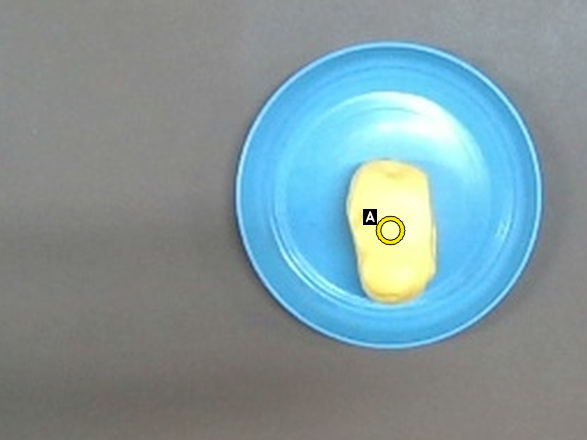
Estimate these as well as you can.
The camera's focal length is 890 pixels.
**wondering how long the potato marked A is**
around 3.4 inches

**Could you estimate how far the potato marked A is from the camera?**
That's 21.5 inches.

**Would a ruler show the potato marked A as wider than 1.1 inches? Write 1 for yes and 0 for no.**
1

